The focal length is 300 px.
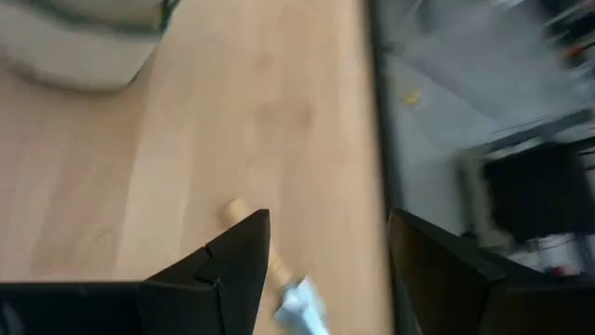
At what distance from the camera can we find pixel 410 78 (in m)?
2.31

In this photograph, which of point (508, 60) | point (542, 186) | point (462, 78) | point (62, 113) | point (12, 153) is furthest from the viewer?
point (508, 60)

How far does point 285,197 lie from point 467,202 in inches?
91.89

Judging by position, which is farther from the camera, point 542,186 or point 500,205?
point 500,205

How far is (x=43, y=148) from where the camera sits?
0.22m

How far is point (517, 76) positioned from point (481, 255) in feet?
16.05

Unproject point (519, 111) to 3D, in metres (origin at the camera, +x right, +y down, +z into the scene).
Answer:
(2.654, -0.701, 3.577)

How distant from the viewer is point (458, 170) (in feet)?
7.63

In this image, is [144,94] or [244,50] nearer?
[144,94]

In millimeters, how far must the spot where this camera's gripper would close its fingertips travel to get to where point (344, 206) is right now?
267

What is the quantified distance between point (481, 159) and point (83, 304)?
258.5 cm

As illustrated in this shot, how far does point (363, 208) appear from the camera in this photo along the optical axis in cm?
38.8

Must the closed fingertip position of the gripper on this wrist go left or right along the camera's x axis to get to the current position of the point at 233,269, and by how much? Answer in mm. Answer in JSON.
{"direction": "left", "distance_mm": 25}

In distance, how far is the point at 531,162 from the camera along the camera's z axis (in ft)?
6.38

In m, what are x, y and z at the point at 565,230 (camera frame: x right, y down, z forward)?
(1.567, 0.357, 1.743)

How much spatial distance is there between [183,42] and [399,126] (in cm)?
191.2

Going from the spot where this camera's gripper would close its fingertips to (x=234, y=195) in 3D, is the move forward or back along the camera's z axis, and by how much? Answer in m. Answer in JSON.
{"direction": "forward", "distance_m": 0.186}

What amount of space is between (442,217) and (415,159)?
42.7 centimetres

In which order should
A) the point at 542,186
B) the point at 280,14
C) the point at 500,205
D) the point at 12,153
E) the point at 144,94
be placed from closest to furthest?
the point at 12,153
the point at 144,94
the point at 280,14
the point at 542,186
the point at 500,205

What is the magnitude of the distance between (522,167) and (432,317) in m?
2.40

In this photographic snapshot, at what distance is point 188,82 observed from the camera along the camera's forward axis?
11.83 inches

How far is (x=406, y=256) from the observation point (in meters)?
0.09

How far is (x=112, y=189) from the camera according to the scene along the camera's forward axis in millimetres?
237

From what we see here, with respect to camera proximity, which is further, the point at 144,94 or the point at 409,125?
the point at 409,125

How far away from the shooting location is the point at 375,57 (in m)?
0.49

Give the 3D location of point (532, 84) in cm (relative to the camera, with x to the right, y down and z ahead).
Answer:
(329.6, -120.3, 419.1)

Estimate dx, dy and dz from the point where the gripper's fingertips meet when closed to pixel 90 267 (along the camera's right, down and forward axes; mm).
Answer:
(-161, 52, 106)
